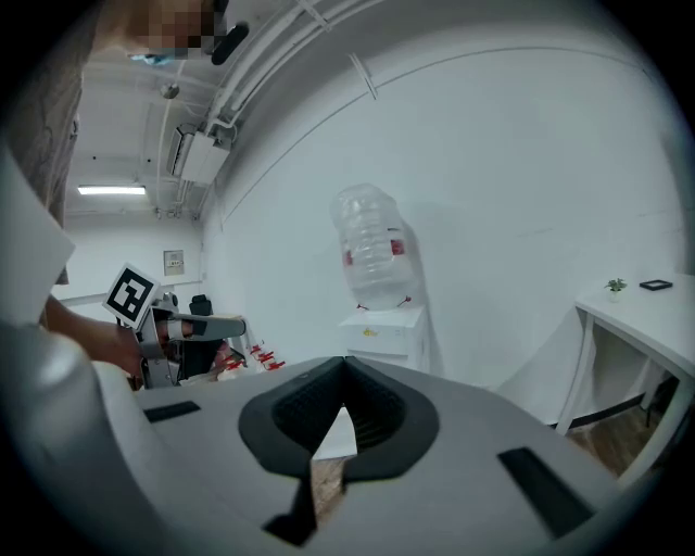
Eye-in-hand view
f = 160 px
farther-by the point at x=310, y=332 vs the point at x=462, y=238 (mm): 566
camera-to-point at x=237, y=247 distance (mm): 1818
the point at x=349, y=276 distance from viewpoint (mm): 660
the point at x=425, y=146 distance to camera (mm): 627
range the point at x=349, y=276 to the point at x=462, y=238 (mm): 507
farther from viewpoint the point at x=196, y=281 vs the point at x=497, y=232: point at x=196, y=281
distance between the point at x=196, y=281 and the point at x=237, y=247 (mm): 2531
